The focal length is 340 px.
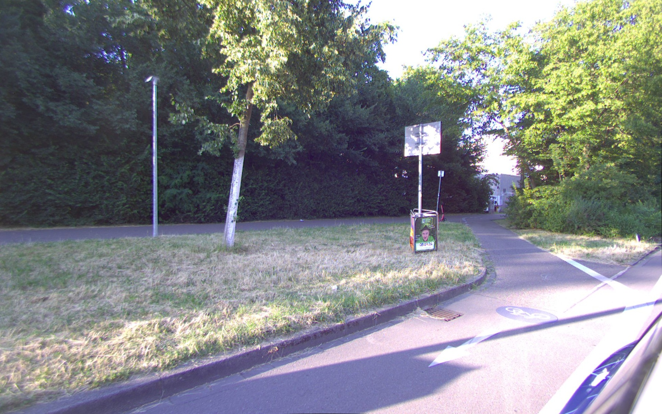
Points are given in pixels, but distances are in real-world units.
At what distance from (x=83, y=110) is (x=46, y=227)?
171 inches

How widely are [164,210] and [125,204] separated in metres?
1.66

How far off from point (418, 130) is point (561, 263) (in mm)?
4641

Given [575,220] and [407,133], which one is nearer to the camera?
[407,133]

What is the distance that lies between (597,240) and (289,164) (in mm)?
13747

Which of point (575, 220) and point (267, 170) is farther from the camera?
point (267, 170)

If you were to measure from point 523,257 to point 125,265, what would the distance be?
9120 mm

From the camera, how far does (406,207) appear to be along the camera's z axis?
25195 mm

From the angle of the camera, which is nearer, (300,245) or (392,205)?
(300,245)

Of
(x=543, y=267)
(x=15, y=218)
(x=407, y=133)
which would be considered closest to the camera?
(x=543, y=267)

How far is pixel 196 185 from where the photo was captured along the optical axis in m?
15.7

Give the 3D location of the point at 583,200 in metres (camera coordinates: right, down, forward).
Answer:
(10.59, -0.09, 14.13)

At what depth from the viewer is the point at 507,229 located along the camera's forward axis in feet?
54.3

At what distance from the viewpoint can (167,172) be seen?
47.3 feet

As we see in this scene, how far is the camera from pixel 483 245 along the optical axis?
10549 mm

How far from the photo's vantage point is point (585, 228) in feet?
45.3

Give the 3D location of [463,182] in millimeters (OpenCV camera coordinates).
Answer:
(12793, -1875, 31977)

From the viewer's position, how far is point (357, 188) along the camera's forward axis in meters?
21.7

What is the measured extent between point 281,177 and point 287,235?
7.95 metres

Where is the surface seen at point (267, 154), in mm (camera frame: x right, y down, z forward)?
(-3169, -2484, 18220)

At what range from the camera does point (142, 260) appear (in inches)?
250

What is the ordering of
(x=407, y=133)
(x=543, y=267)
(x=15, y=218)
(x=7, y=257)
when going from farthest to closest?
(x=15, y=218) → (x=407, y=133) → (x=543, y=267) → (x=7, y=257)

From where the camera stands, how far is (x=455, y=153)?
90.5 ft
